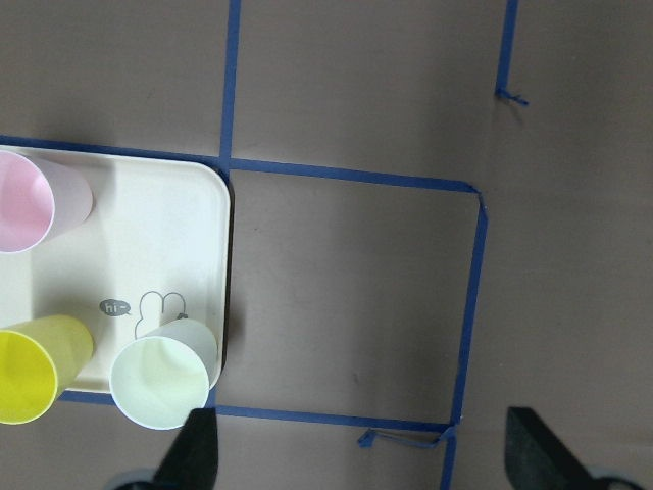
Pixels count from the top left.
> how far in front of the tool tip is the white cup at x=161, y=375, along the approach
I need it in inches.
10.7
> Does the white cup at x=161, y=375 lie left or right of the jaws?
left
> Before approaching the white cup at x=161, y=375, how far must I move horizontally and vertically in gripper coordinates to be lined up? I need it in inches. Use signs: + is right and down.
-6.7, 3.7
